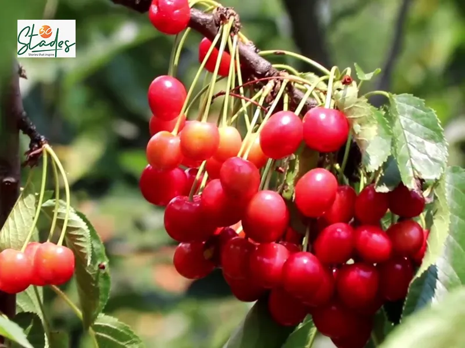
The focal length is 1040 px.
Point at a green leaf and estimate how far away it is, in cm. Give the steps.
Position in the image: (86, 261)
Opposite edges: (64, 202), (100, 312)
Size in pixels = sqrt((100 - 64)**2 + (312 - 202)**2) = 116 px
True size ~ 5.4 cm
Distance from the camera = focal length * true size / size in pixels = 1040 * 5.4 / 116 = 48.4 cm
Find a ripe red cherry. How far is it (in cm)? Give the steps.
Position in the image: (265, 217)
Opposite edges: (258, 242), (272, 191)
Size in pixels = sqrt((272 - 258)**2 + (242 - 191)**2) = 53 px
True size ~ 2.2 cm
Distance from the camera = focal length * true size / size in pixels = 1040 * 2.2 / 53 = 43.2 cm
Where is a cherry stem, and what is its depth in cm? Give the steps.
Position in the image: (39, 200)
Opposite edges: (23, 252), (45, 151)
Size in pixels = sqrt((45 - 23)**2 + (252 - 151)**2) = 103 px
True size ~ 4.4 cm
Distance from the camera = focal length * true size / size in pixels = 1040 * 4.4 / 103 = 44.4 cm
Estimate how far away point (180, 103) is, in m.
0.451
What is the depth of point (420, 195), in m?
0.428
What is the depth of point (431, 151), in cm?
43.5
